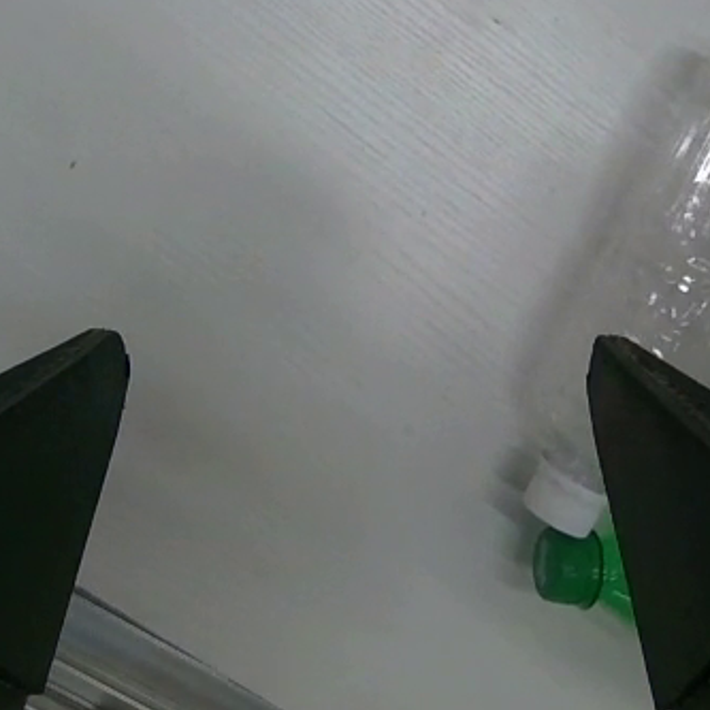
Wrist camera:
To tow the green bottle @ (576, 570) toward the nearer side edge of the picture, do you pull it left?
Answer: no
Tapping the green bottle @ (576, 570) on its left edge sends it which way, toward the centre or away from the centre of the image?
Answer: away from the centre
